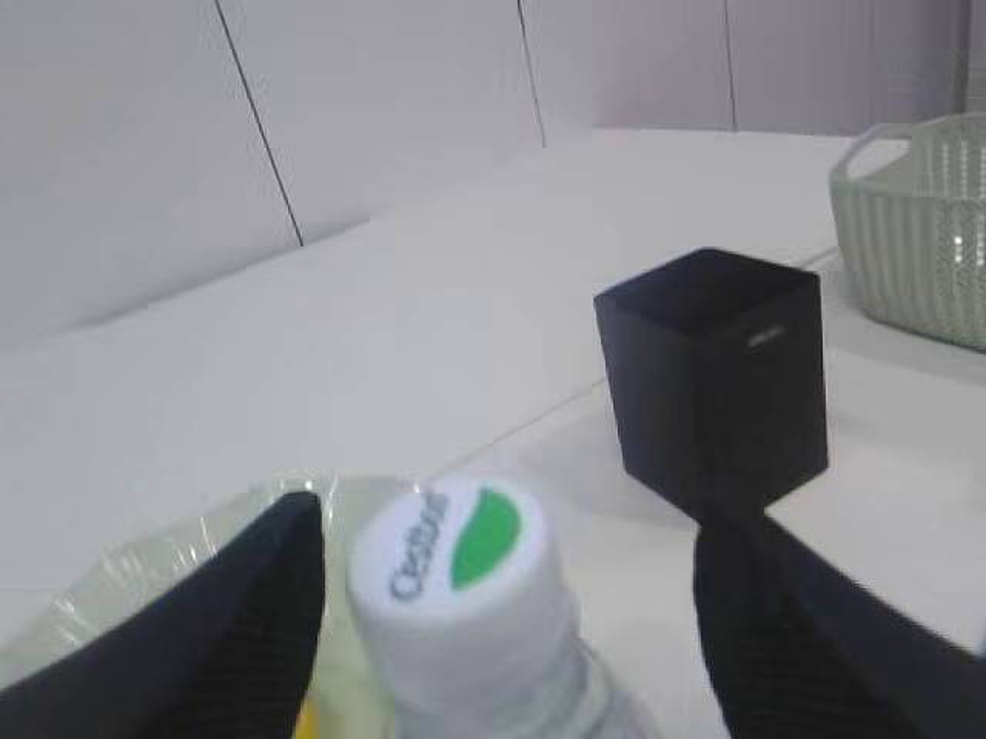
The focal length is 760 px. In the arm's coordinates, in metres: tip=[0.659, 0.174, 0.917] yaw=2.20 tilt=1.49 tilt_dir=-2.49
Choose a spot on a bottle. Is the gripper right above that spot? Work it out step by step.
Bottle: pixel (464, 608)
Spot straight below the gripper: (507, 544)
Gap right in the picture ≈ -0.005 m
Gap up in the picture ≈ -0.017 m
Picture right, in the arm's axes = (cos(yaw), sin(yaw)) = (cos(2.20), sin(2.20)) = (-0.589, 0.808)
Picture up, in the arm's axes = (-sin(yaw), cos(yaw)) = (-0.808, -0.589)
Move = gap right · picture right + gap up · picture up = -0.005 · (-0.589, 0.808) + (-0.017) · (-0.808, -0.589) = (0.017, 0.006) m
New position = tip + move = (0.659, 0.174) + (0.017, 0.006) = (0.676, 0.180) m
Length of the move = √(0.017² + 0.006²) = 0.018 m
Lined up (within 0.02 m)? 0.018 < 0.02, so yes
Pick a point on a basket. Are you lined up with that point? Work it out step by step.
Basket: pixel (909, 216)
Spot straight below the gripper: (507, 544)
Gap right in the picture ≈ 0.211 m
Gap up in the picture ≈ 0.317 m
Picture right, in the arm's axes = (cos(yaw), sin(yaw)) = (cos(2.20), sin(2.20)) = (-0.589, 0.808)
Picture up, in the arm's axes = (-sin(yaw), cos(yaw)) = (-0.808, -0.589)
Move = gap right · picture right + gap up · picture up = 0.211 · (-0.589, 0.808) + 0.317 · (-0.808, -0.589) = (-0.380, -0.016) m
New position = tip + move = (0.659, 0.174) + (-0.380, -0.016) = (0.279, 0.158) m
Length of the move = √((-0.380)² + (-0.016)²) = 0.380 m
Lined up (within 0.02 m)? 0.380 ≥ 0.02, so no
